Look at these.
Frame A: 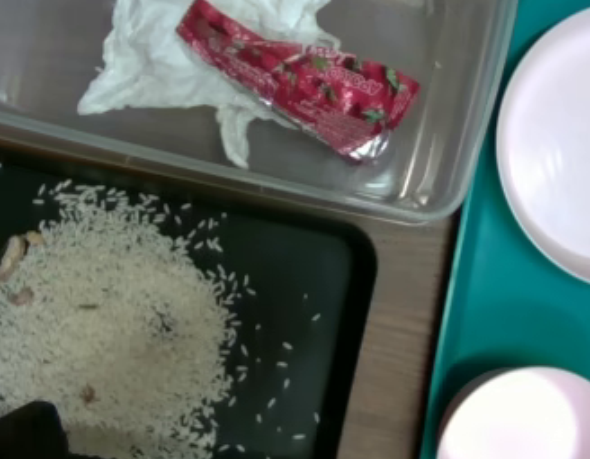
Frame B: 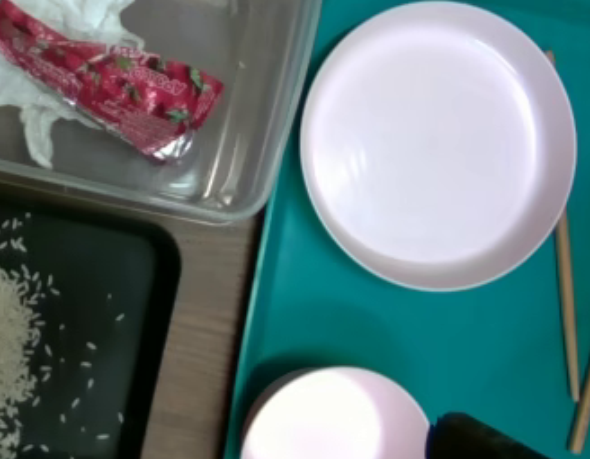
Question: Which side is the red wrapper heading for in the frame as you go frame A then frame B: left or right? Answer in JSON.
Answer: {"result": "left"}

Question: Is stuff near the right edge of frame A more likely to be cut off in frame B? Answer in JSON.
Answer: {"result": "no"}

